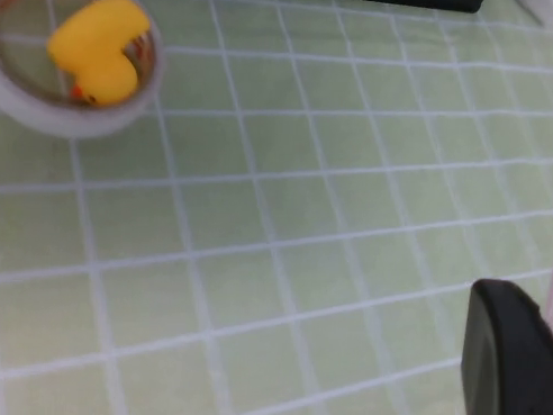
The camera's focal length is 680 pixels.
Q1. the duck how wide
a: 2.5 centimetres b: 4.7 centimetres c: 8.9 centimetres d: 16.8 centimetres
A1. b

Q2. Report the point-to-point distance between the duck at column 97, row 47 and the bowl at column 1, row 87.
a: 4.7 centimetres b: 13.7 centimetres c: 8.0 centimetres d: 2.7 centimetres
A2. a

